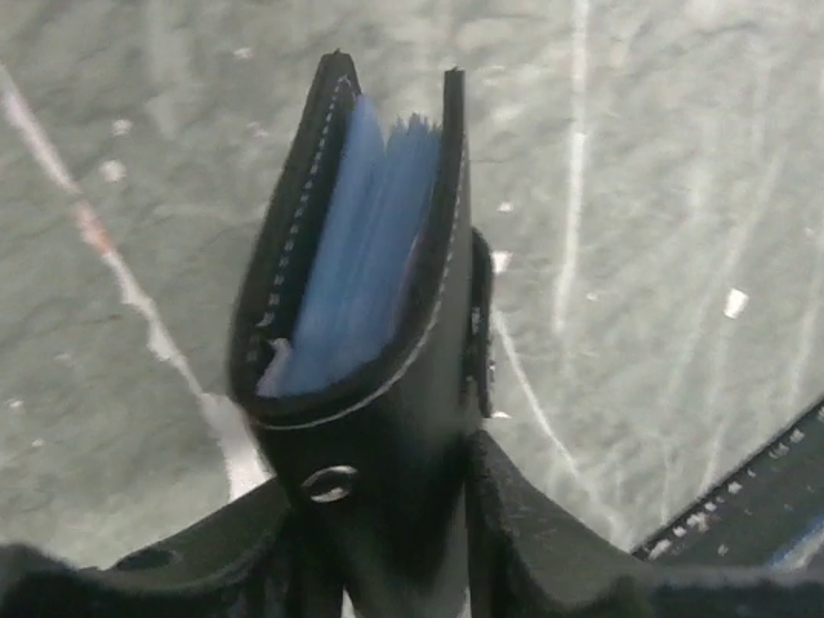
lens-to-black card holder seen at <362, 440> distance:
3 in
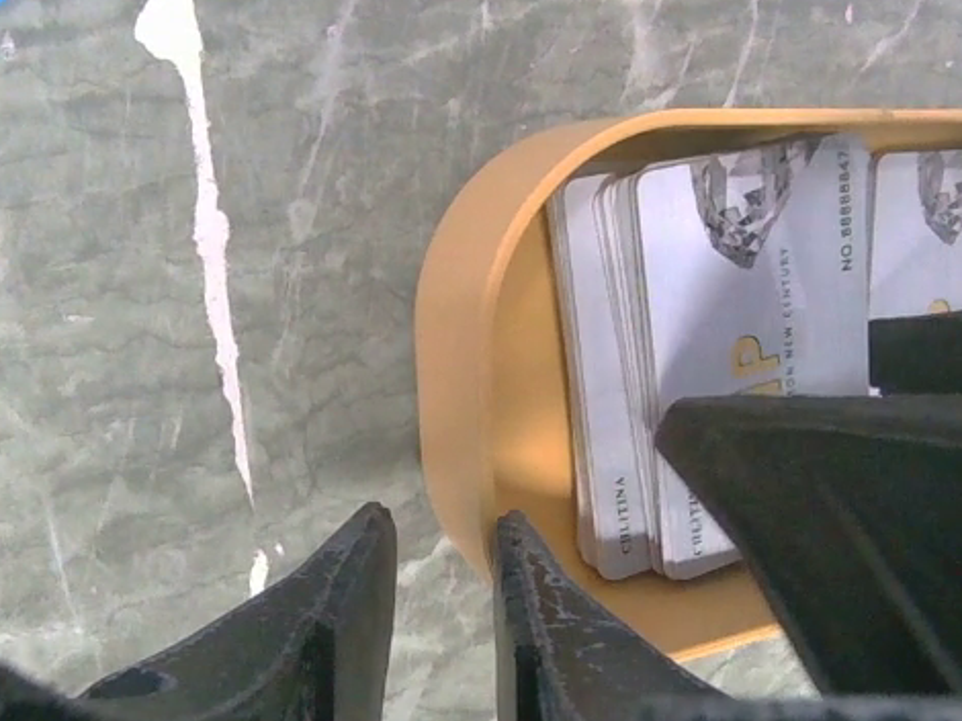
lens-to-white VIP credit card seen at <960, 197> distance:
8 in
